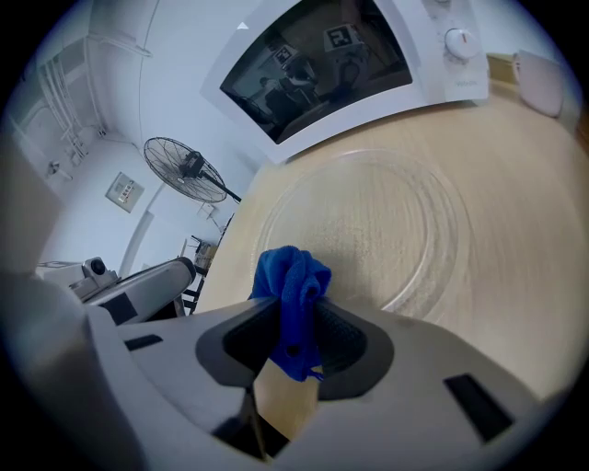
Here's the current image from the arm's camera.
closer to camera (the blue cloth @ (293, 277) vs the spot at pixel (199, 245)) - The blue cloth @ (293, 277)
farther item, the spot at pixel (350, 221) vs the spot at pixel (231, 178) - The spot at pixel (231, 178)
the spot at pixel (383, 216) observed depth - 11.8cm
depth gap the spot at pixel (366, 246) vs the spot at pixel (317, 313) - 2.3cm
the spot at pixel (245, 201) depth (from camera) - 39.1cm
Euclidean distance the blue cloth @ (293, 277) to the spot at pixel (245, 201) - 34.6cm
